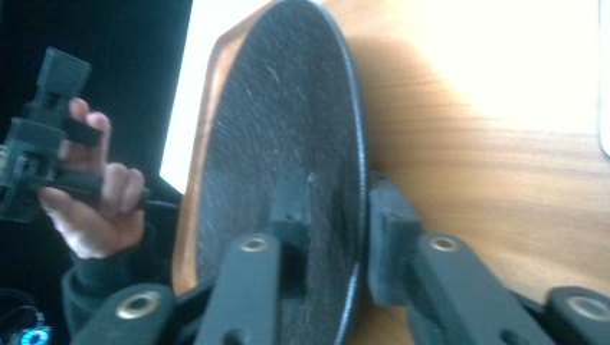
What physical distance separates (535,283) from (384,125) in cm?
7.6

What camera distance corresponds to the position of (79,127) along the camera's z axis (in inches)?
9.75

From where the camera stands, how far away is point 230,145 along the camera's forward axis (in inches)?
9.35

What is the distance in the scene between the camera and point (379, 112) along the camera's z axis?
0.446 feet

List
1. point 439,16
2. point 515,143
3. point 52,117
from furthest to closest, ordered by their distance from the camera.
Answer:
point 52,117 > point 439,16 > point 515,143

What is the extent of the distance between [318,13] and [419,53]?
0.04 meters

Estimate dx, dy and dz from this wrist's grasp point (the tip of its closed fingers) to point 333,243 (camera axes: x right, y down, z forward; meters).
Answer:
(0.002, 0.017, 0.001)

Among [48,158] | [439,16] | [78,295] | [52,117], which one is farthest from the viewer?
[78,295]

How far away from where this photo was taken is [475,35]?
104mm

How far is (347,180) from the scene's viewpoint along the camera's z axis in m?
0.10

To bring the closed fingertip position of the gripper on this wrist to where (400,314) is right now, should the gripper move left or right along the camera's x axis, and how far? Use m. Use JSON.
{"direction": "right", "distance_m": 0.025}

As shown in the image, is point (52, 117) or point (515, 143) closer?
point (515, 143)

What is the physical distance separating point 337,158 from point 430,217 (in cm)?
4.0

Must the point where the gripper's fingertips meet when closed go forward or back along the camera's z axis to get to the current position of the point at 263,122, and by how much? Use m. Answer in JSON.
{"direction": "forward", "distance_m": 0.093}

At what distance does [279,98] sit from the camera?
0.19 metres

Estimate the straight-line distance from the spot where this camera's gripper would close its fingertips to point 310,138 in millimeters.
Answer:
58

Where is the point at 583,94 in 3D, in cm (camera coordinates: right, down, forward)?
(7.2, -2.0, 7.9)

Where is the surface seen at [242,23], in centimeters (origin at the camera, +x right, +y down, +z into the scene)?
(-5.3, -13.0, 26.9)

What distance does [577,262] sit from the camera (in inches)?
3.01

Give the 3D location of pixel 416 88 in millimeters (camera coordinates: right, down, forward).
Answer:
(44, -33, 121)

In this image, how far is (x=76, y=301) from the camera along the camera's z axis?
0.922 feet

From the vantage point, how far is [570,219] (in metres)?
0.08

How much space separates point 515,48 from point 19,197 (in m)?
0.28

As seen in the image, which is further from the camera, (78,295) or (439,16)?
(78,295)

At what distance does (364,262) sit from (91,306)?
0.30 metres

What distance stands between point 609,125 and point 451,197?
0.04 m

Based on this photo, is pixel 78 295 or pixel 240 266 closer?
pixel 240 266
